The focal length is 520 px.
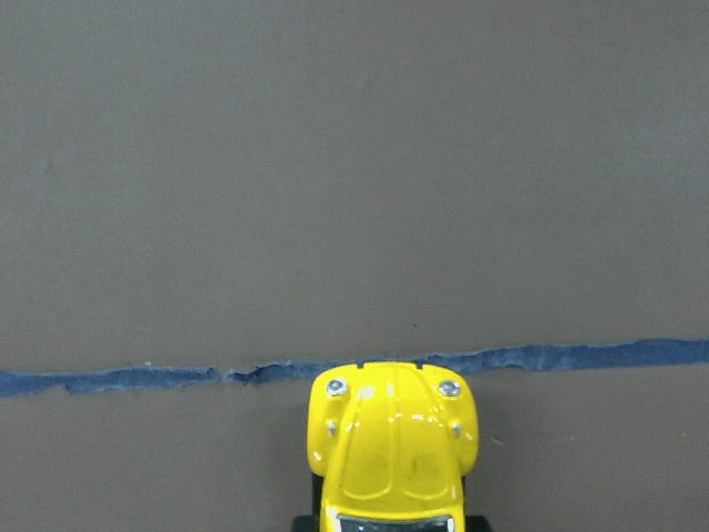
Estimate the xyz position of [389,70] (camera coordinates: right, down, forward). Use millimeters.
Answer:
(13, -78, 202)

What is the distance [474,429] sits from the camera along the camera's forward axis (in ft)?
0.464

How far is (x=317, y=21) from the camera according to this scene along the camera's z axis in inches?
8.03

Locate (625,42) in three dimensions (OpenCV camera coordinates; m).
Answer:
(0.108, -0.090, 0.204)

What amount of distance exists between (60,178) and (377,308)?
0.130 meters

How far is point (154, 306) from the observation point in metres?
0.191

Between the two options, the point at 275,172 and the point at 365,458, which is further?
the point at 275,172

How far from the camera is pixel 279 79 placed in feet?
0.660

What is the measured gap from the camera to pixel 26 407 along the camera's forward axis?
18.6cm

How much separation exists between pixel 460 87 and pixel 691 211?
10.1 cm

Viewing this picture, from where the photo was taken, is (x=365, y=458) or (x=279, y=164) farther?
(x=279, y=164)

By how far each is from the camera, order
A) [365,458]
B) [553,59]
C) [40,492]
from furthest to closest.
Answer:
[553,59], [40,492], [365,458]

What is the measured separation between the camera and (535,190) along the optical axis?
197 mm

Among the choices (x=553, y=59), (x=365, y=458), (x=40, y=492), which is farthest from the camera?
(x=553, y=59)

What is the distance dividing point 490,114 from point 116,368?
6.69 inches

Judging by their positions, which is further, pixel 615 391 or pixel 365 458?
pixel 615 391

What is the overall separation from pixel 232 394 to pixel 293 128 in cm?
10.3

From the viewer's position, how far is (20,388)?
187 mm

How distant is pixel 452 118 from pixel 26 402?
191mm

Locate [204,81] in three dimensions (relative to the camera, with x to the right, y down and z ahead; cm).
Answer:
(-5.9, -7.3, 20.1)

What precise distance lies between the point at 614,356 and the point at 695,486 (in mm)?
54

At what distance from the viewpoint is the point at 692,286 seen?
194 mm

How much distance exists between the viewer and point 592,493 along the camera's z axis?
7.27 inches
